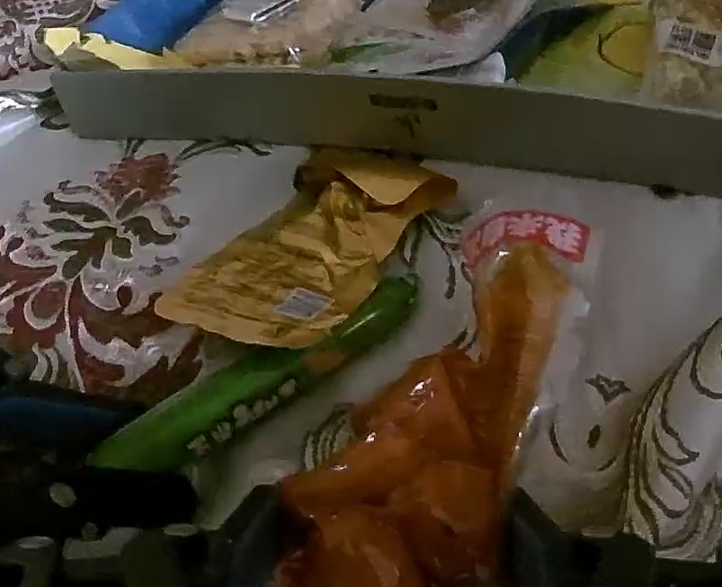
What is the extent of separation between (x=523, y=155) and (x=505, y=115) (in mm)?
17

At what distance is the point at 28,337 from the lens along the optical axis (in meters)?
0.219

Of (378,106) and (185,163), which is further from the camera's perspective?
(185,163)

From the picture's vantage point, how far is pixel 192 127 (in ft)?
0.882

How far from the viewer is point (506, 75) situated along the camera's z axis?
0.844 feet

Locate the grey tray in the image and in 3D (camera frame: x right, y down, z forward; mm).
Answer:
[473,128], at (38, -58, 227)

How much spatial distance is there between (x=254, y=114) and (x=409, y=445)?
16.4cm

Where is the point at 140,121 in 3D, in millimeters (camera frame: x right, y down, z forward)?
(-95, -75, 275)

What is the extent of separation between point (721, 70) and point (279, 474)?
0.683 feet

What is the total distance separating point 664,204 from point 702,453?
4.05 inches

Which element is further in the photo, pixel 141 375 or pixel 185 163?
pixel 185 163

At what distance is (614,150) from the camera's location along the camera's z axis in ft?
0.704

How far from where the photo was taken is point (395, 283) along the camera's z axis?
0.206m

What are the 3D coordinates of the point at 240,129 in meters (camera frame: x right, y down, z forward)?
(-0.048, -0.066, 0.263)

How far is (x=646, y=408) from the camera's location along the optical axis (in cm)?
16.3

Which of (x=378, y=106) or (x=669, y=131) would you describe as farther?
(x=378, y=106)

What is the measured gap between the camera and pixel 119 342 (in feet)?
0.716

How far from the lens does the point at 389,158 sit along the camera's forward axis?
24.2cm
